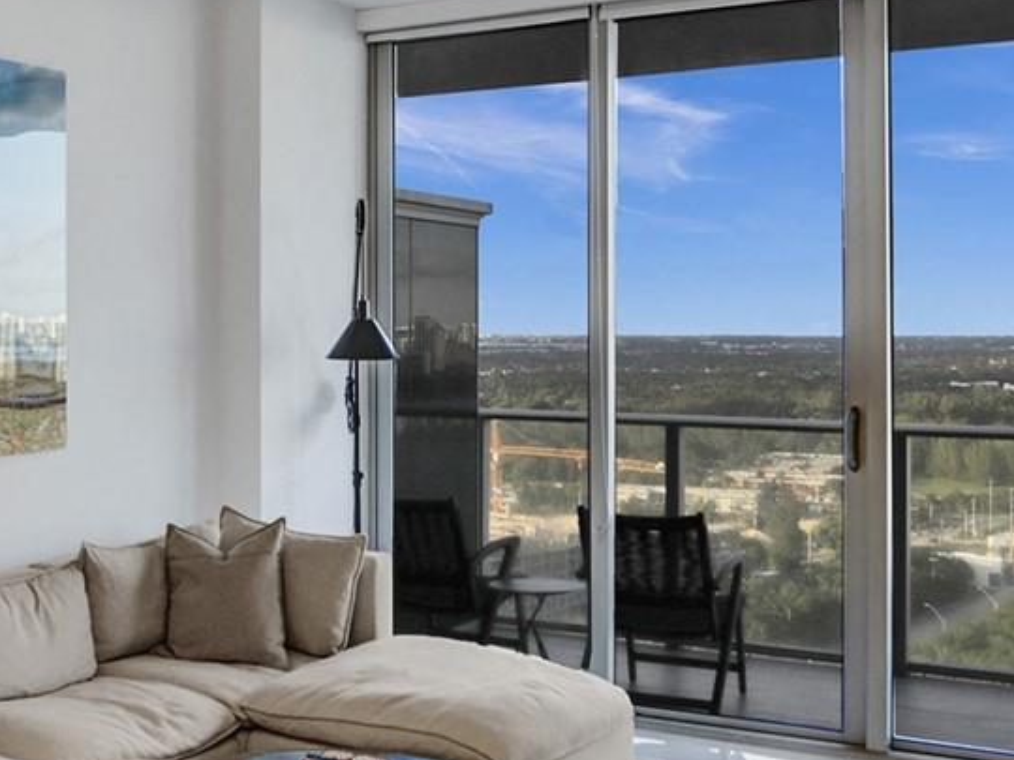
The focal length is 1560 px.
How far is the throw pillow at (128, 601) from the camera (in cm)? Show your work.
Opposite edges: (122, 544), (122, 659)
True span ≈ 36.0 cm
Span in pixels = 659 − 544 = 115 px
Depth = focal length × true span / span in pixels = 1560 × 36.0 / 115 = 488.3 cm
